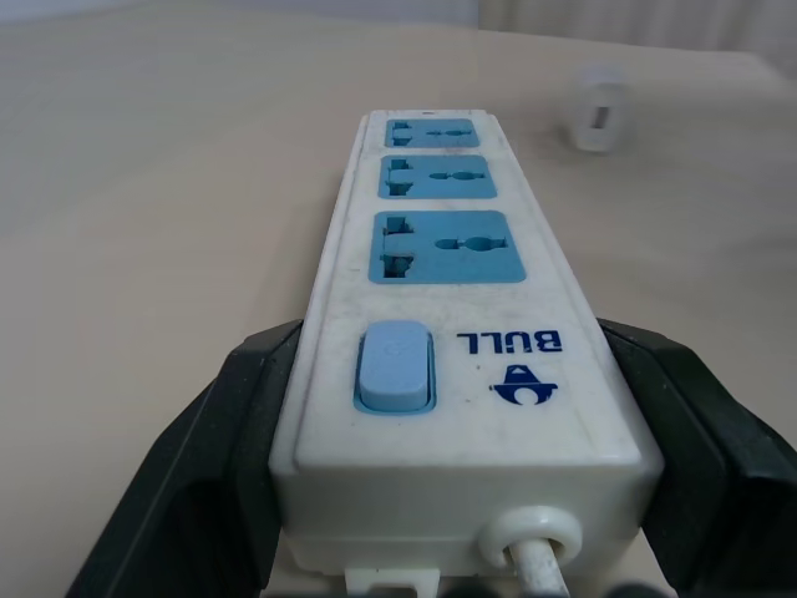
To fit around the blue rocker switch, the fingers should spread 0.5 inches.
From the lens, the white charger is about 10.1 inches away.
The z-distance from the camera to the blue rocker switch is 3.0 inches.
